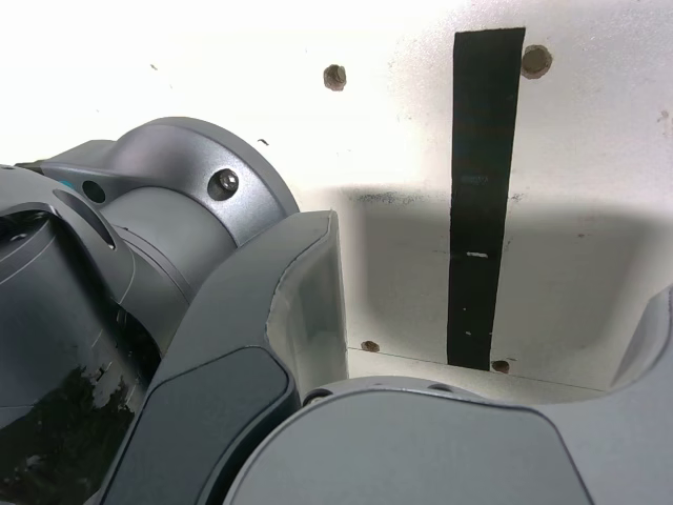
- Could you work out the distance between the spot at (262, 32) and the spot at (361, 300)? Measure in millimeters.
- 123 mm
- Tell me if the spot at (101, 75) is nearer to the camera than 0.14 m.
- no
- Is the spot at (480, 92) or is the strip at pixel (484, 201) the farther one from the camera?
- the strip at pixel (484, 201)
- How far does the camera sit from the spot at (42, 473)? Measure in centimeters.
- 10.9 cm
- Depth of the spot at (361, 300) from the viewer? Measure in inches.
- 7.9 in
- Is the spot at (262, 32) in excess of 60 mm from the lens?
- yes
